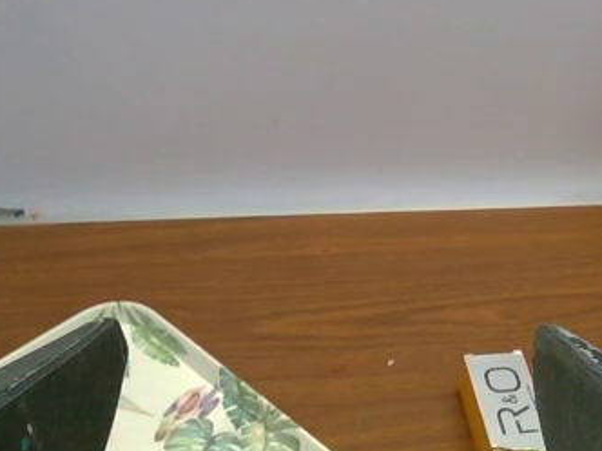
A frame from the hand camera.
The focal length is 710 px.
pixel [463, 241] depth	70 cm
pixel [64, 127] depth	72 cm
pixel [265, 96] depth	71 cm
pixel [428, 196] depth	77 cm
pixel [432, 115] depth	72 cm
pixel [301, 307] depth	64 cm
